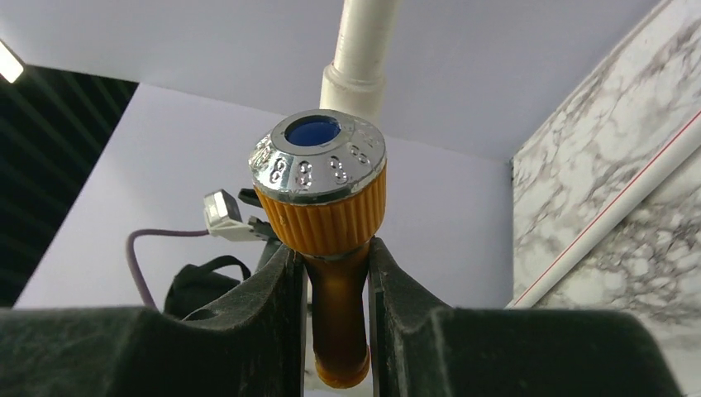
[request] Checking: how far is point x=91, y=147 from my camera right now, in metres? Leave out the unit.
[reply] 2.797
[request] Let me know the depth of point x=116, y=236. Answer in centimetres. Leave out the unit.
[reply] 72.4
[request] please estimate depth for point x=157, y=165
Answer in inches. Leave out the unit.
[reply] 31.5
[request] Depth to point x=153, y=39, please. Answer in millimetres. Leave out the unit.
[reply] 747
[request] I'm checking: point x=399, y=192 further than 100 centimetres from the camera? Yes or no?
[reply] No
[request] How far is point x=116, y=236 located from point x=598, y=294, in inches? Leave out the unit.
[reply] 33.5
